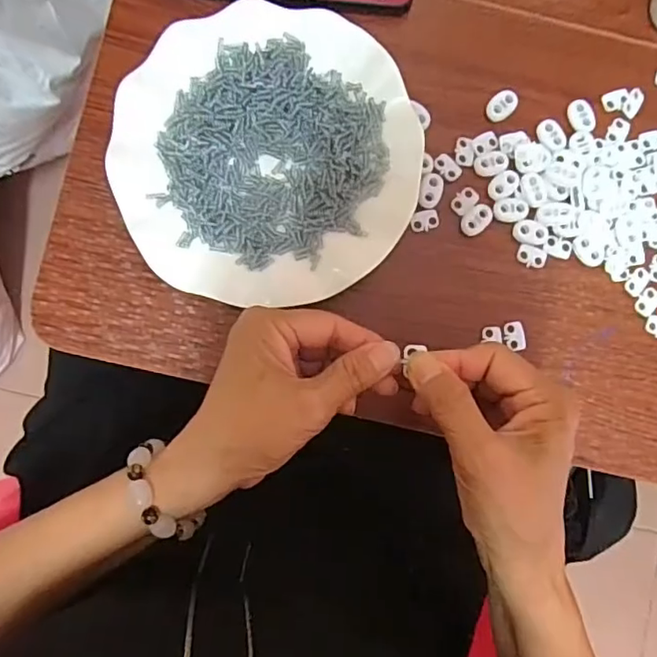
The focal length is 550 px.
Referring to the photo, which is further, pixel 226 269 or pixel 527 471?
pixel 226 269

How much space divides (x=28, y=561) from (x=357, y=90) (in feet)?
1.06

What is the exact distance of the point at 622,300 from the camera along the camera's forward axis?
362 mm

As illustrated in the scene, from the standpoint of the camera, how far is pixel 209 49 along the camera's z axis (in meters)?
0.35

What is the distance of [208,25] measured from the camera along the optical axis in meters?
0.35

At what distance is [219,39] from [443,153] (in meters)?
0.16

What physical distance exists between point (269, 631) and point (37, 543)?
17.2 centimetres

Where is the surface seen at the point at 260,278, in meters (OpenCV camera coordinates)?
(-0.042, -0.030, 0.337)

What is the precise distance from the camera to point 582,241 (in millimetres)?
359

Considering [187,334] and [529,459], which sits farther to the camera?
[187,334]

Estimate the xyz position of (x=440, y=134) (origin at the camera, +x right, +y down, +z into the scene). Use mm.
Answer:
(74, -129, 365)

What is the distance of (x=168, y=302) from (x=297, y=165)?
0.395 feet

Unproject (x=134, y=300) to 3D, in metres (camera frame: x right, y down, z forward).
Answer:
(-0.125, -0.018, 0.356)

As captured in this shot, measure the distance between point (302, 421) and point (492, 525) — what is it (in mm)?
103

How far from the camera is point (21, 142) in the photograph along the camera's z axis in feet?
2.28

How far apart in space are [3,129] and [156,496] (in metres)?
0.60

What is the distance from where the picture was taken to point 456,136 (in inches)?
14.38

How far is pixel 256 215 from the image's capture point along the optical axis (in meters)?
0.35

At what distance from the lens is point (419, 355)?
11.38 inches

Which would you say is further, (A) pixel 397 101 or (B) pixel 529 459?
(A) pixel 397 101

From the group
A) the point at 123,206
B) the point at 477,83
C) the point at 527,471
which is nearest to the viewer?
the point at 527,471

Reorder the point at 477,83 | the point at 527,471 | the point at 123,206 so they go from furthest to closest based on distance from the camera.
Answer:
the point at 477,83
the point at 123,206
the point at 527,471

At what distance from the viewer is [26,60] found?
611 millimetres
